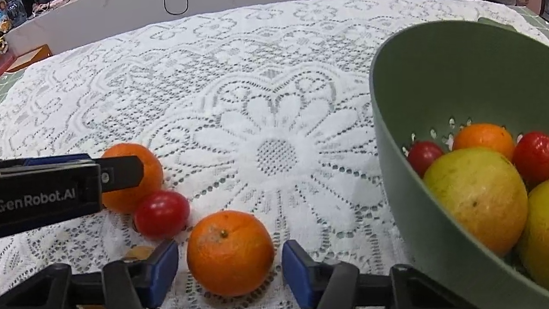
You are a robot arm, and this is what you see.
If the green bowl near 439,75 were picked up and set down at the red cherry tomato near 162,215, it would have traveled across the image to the left.
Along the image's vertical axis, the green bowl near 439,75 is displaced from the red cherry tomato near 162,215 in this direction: up.
